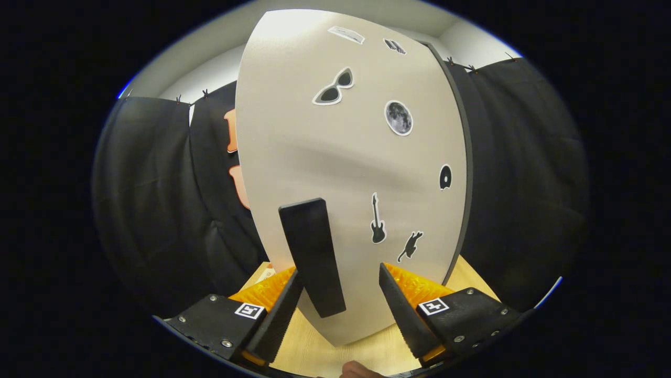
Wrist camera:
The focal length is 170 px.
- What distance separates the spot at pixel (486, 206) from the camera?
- around 26.9 in
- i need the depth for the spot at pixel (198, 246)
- around 31.6 in
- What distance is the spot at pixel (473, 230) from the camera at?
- around 30.2 in
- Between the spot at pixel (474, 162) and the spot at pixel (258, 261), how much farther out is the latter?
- around 13.0 in
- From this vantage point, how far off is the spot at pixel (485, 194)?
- around 26.8 in
